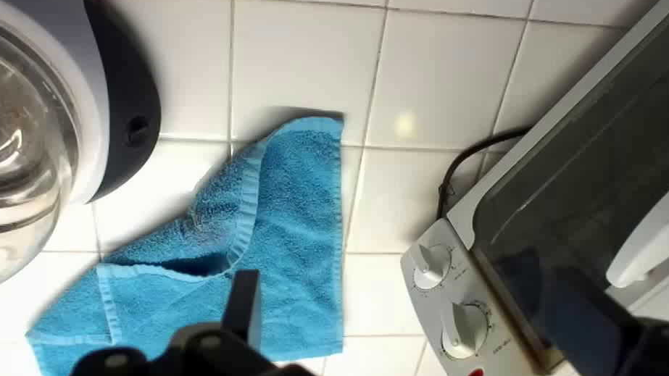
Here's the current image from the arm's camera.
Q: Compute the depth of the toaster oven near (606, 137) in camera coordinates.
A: ~0.387 m
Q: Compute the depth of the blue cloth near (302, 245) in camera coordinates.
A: ~0.487 m
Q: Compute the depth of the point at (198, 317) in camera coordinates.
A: ~0.504 m
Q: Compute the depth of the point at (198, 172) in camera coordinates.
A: ~0.437 m
